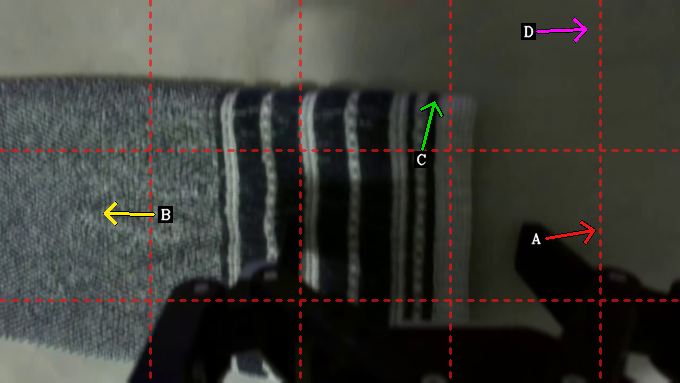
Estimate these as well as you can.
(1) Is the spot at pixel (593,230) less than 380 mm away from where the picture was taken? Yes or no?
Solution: yes
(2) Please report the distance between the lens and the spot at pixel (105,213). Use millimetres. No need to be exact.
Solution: about 199 mm
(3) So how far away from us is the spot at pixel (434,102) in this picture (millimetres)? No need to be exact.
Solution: about 150 mm
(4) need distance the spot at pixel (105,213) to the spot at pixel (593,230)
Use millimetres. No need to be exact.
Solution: about 226 mm
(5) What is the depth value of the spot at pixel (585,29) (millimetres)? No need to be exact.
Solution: about 155 mm
